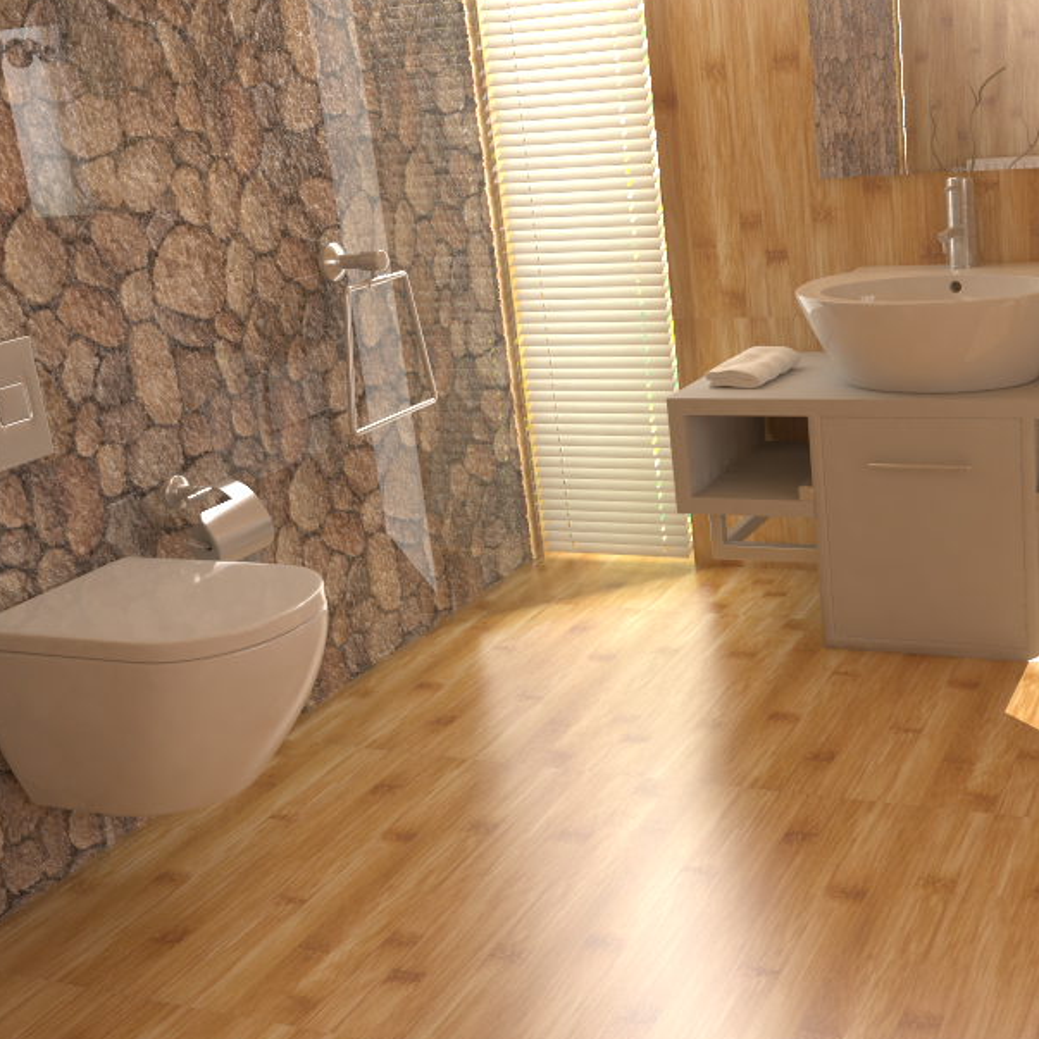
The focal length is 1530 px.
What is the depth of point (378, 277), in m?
3.227
